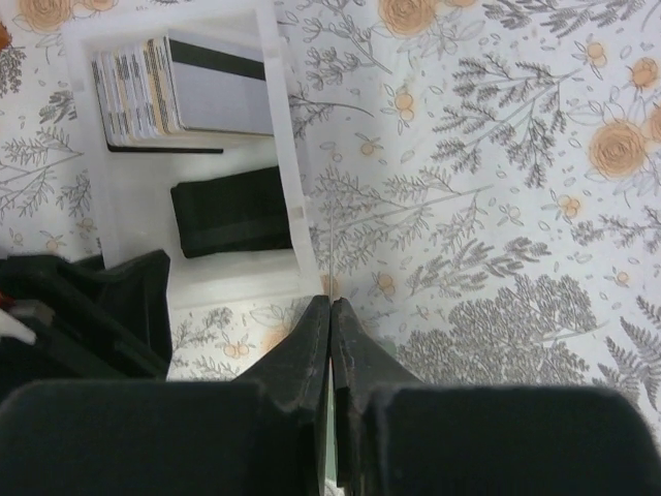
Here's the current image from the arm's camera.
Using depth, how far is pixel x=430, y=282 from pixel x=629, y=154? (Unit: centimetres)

16.9

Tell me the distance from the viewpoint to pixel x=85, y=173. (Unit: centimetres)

33.3

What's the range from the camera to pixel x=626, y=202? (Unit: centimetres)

32.0

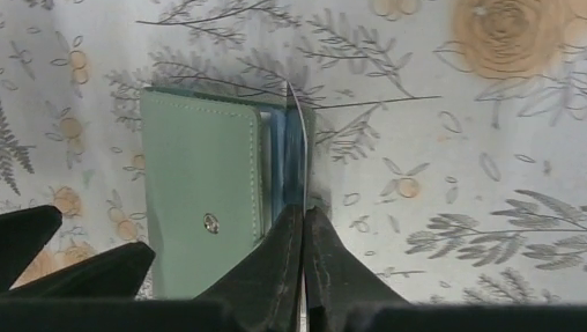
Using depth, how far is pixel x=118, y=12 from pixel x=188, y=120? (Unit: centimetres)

6.6

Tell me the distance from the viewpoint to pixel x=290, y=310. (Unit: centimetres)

7.7

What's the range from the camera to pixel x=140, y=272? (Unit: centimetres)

21.8

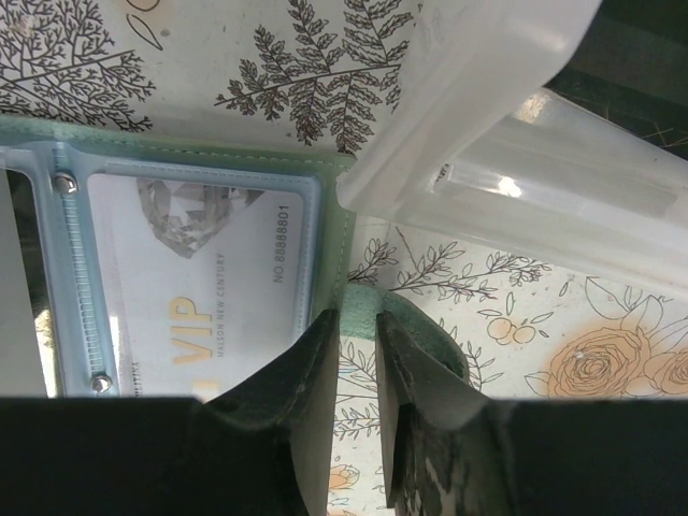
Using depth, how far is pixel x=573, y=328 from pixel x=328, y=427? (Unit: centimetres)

9.9

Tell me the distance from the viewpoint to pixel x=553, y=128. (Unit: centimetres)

12.6

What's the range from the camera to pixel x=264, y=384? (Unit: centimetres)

8.6

